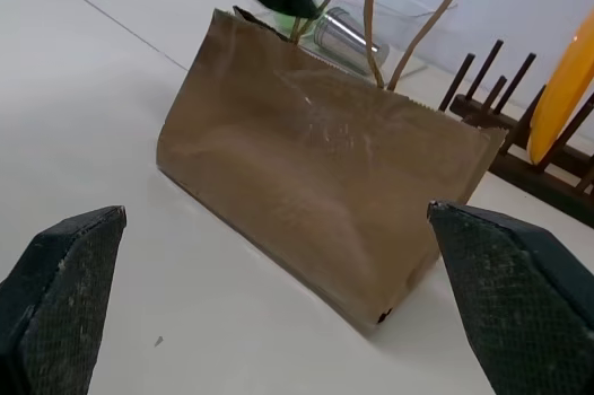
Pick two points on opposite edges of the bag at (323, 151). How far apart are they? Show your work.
Real span ≈ 12.5 cm
Opposite edges: (274, 259), (358, 77)
Span in the image = √((358 - 274)² + (259 - 77)²) = 200 px
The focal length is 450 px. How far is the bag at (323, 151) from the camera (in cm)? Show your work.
Depth = focal length · real span / span in the image = 450 · 12.5 / 200 = 28.1 cm
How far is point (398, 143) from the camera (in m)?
0.243
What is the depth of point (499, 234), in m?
0.076
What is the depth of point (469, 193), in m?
0.227
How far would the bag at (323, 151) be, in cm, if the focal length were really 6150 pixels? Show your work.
Depth = focal length · real span / span in the image = 6150 · 12.5 / 200 = 384.4 cm
